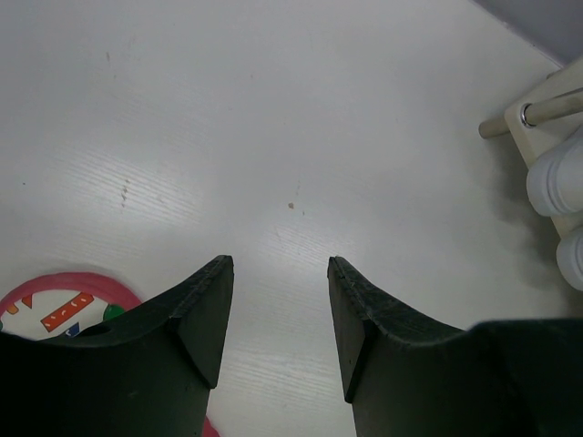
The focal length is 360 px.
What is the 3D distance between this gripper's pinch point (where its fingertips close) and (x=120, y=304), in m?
0.22

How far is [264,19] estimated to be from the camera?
38.3 centimetres

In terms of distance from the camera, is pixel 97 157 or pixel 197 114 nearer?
pixel 97 157

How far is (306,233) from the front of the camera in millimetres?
395

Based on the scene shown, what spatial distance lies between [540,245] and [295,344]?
1.289ft

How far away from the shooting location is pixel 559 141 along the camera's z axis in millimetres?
435

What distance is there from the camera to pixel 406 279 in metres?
0.44

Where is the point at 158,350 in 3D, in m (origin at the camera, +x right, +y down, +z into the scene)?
(-0.027, 0.025, 0.071)

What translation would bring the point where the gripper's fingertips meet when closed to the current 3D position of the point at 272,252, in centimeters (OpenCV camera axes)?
(-1.7, 1.5, 23.3)

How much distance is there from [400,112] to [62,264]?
0.40m

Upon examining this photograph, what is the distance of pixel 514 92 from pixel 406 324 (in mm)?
553

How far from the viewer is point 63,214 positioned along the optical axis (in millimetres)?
319

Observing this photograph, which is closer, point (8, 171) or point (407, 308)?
point (407, 308)

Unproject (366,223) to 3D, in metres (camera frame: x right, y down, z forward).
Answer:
(0.085, 0.000, 0.420)

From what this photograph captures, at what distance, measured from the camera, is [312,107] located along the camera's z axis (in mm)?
400

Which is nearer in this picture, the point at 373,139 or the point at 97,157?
the point at 97,157

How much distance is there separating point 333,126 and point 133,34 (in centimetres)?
22.3

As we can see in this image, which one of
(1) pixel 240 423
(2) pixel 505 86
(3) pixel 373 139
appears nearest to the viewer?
(1) pixel 240 423

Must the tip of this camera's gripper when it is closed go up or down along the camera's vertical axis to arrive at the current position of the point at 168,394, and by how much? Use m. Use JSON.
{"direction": "down", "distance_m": 0.021}

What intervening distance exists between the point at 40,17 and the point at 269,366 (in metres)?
0.40

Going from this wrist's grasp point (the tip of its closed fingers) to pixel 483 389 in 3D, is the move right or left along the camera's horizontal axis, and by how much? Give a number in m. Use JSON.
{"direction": "right", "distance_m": 0.025}

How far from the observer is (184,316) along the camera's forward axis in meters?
0.09

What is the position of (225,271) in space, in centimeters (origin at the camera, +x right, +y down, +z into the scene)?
(-2.6, 1.8, 13.5)

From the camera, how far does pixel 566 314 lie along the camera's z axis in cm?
53.2

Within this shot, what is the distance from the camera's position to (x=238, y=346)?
1.210ft

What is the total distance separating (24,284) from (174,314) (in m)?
0.29

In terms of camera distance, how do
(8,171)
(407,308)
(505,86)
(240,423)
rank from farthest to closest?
1. (505,86)
2. (240,423)
3. (8,171)
4. (407,308)
